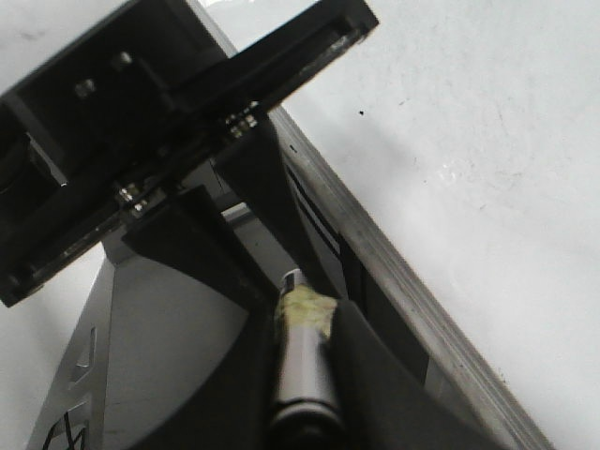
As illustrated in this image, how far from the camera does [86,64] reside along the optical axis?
143mm

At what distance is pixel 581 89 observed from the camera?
0.637 ft

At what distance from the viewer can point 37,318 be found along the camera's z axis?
1.421 ft

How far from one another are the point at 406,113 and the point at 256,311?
181 mm

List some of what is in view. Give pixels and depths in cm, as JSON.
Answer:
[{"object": "visible board", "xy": [487, 141], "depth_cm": 21.9}, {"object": "marker", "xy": [302, 365], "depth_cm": 9.0}]

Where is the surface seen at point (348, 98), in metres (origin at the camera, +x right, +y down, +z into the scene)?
(0.028, -0.072, 0.286)

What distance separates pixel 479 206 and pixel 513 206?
1.5cm

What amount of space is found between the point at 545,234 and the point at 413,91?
10.4 cm

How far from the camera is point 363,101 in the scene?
27.7 cm

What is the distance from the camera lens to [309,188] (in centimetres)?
29.1

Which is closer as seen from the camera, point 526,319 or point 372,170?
point 526,319

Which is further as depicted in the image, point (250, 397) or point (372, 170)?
point (372, 170)

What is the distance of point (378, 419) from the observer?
6.6cm

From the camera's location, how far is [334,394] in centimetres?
8.3

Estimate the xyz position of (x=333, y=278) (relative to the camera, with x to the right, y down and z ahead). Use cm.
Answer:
(1.1, 2.3, 16.7)

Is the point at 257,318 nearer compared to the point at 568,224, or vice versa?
the point at 257,318

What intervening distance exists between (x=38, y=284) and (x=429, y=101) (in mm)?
199

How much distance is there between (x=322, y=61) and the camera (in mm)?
161
